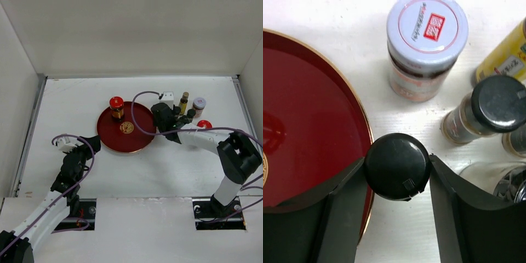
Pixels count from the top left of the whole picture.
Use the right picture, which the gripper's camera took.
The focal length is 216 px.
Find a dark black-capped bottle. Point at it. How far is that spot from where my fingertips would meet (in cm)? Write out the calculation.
Where the fingertips would meet: pixel (398, 161), depth ≈ 14.9 cm
Dark black-capped bottle: pixel (397, 166), depth ≈ 13.0 cm
Forward = object depth − fingertip depth = 13.0 − 14.9 = -1.9 cm
Right of the fingertips ≈ 0.0 cm
Down from the fingertips ≈ 0.1 cm
Distance = √(forward² + right² + down²) = √((-1.9)² + 0.0² + 0.1²) = 1.9 cm
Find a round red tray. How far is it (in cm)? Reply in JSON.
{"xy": [311, 110], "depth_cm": 23.6}
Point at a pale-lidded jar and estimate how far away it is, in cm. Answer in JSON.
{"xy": [426, 38], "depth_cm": 15.6}
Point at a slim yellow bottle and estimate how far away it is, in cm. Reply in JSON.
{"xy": [514, 55], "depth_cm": 17.2}
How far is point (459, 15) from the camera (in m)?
0.160
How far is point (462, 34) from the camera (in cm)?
15.8
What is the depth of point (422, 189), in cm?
13.0
